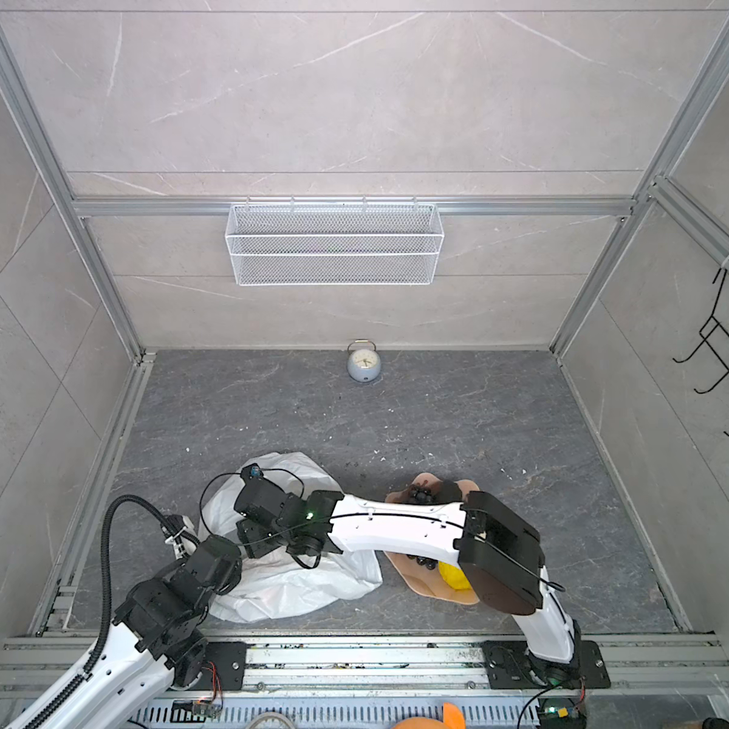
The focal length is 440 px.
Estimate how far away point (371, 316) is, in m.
1.17
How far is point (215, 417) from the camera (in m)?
1.09
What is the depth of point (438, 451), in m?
1.02
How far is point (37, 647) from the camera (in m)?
0.79
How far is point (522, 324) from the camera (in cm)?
120.9
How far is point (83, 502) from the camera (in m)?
1.00
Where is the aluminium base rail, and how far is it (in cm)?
(246, 683), 73.8 cm
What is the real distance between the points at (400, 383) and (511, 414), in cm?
28.4
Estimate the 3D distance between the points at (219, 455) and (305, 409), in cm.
23.3
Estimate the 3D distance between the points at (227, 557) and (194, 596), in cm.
6.3
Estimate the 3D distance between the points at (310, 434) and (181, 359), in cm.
43.9
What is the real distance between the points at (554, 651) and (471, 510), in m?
0.28
